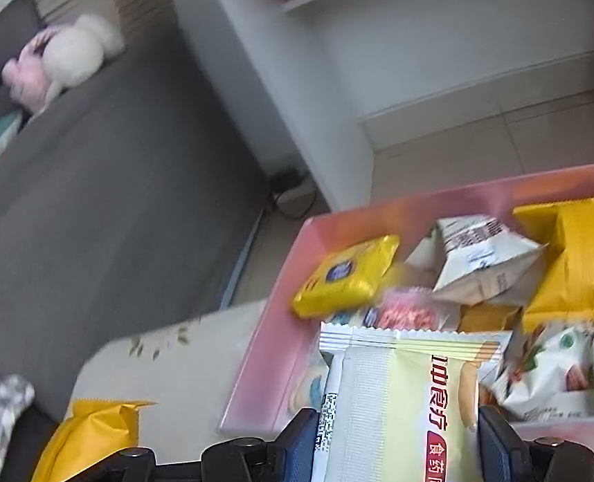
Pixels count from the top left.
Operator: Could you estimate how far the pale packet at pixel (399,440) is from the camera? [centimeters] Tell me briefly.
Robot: Roughly 12.3 centimetres.
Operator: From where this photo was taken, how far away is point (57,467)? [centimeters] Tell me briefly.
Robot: Around 20.3 centimetres.
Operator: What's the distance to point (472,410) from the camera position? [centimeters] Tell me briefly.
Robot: Roughly 12.6 centimetres from the viewpoint.
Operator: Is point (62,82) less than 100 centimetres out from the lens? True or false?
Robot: True
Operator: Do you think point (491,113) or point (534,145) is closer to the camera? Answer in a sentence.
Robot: Pretty sure it's point (534,145).
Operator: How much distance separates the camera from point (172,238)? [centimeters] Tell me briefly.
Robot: Close to 86.4 centimetres.
